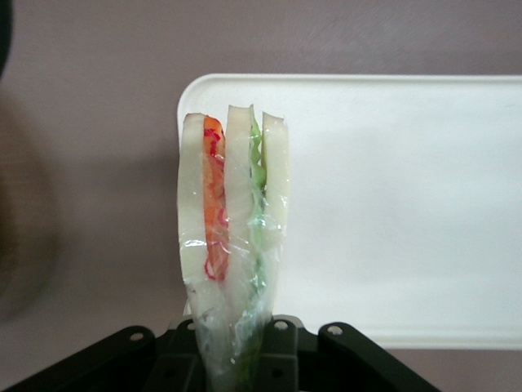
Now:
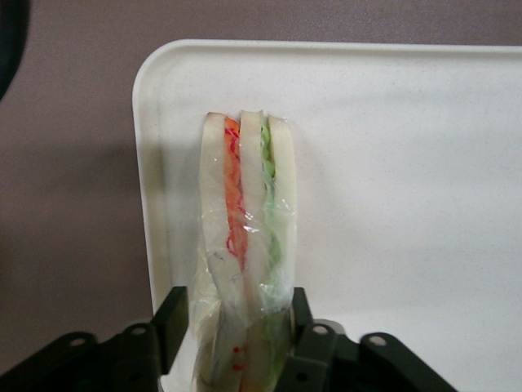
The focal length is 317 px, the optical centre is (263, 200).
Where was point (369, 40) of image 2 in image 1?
[335, 72]
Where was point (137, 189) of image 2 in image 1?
[177, 175]
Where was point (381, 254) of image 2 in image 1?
[350, 220]
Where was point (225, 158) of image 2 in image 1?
moved
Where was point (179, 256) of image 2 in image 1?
hidden
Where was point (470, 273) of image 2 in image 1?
[415, 234]
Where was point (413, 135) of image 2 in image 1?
[369, 135]
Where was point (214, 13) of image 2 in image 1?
[231, 56]
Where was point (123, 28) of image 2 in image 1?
[171, 66]
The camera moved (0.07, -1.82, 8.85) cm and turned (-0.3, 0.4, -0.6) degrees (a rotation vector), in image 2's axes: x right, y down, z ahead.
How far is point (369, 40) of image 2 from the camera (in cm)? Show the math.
Match in image 1: (335, 72)
Lens distortion: small
With the camera's turn undone = (335, 72) rotated by (0.3, -0.4, 0.6) degrees = (334, 71)
Disparity in x = 334 - 369 = -35 px
Pixels from centre = 334 - 263 = 71 px
Depth = (focal length * move right - pixels from centre * move ahead) / disparity = (317 * 0.07 - 71 * 8.85) / (-35) = (22.19 - 628.35) / (-35) = -606.16 / (-35) = 17.3 cm
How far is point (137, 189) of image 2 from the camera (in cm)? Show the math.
Match in image 1: (177, 175)
Lens distortion: small
With the camera's turn undone = (177, 175) rotated by (0.3, -0.4, 0.6) degrees = (175, 172)
Disparity in x = 175 - 137 = 38 px
Pixels from centre = 175 - 263 = -88 px
Depth = (focal length * move right - pixels from centre * move ahead) / disparity = (317 * 0.07 - (-88) * 8.85) / 38 = (22.19 - (-778.8)) / 38 = 800.99 / 38 = 21.1 cm
